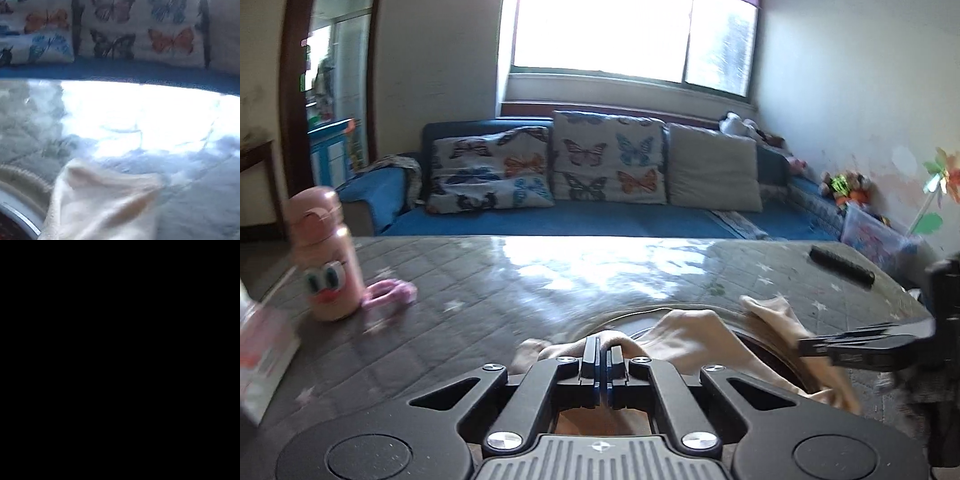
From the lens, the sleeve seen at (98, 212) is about 20.3cm away.
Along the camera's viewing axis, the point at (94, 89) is 42.2cm out.
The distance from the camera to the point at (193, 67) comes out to 157.9cm.
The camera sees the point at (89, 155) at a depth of 29.3cm.
